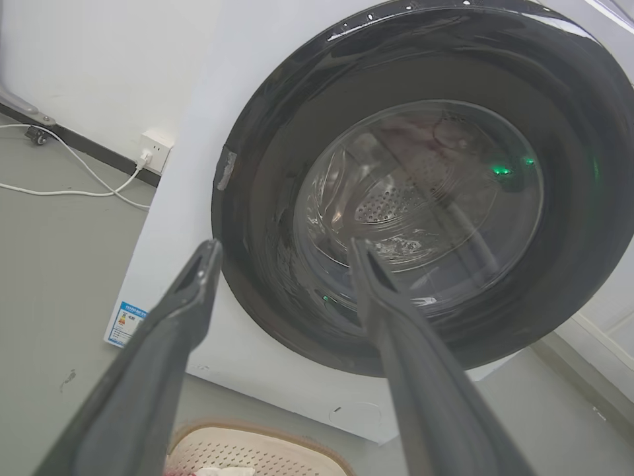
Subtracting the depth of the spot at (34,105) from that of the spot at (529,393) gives 11.6 in.
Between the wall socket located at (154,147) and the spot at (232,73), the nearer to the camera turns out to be the spot at (232,73).
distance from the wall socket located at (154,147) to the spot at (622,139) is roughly 43.2 in
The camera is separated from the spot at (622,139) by 13.2 in.
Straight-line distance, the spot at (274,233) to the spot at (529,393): 50.4 in.
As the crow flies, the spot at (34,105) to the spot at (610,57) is 53.1 in.
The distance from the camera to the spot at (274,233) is 16.2 in.
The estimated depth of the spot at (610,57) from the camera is 12.2 in.
